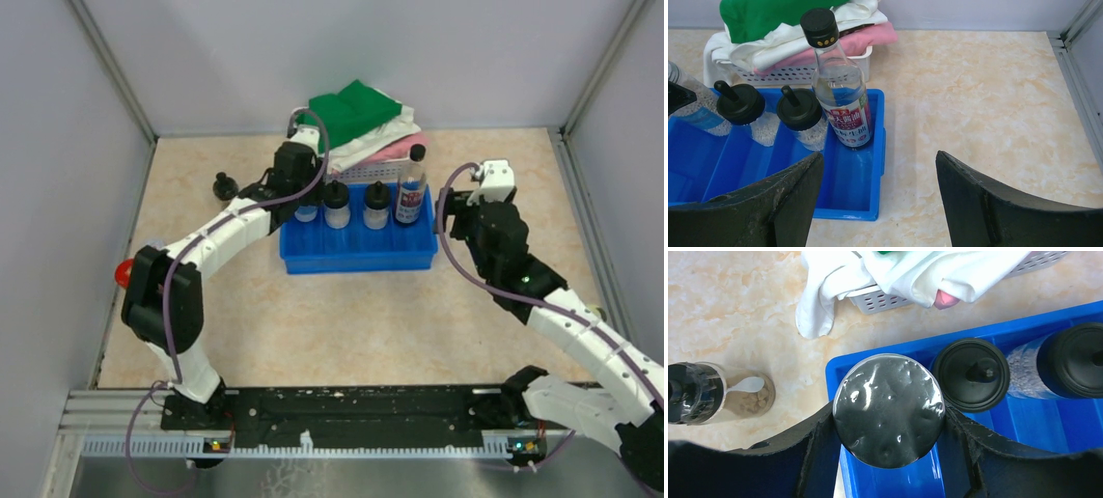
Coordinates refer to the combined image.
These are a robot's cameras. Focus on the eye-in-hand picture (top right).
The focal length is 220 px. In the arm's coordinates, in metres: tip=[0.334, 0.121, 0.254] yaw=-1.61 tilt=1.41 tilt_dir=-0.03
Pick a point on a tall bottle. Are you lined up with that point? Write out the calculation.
Tall bottle: at (840, 93)
Spot straight below the gripper: (890, 214)
Error right in the image ≈ -0.050 m
Error up in the image ≈ 0.104 m
Image right, in the arm's axes = (cos(yaw), sin(yaw)) = (cos(-1.61), sin(-1.61)) = (-0.039, -0.999)
Image up, in the arm's axes = (-sin(yaw), cos(yaw)) = (0.999, -0.039)
Move = error right · image right + error up · image up = -0.050 · (-0.039, -0.999) + 0.104 · (0.999, -0.039) = (0.106, 0.046) m
Target = tip + move = (0.334, 0.121) + (0.106, 0.046) = (0.440, 0.167) m
Distance to move = √(0.106² + 0.046²) = 0.116 m
Lined up (within 0.02 m)? 0.116 ≥ 0.02, so no
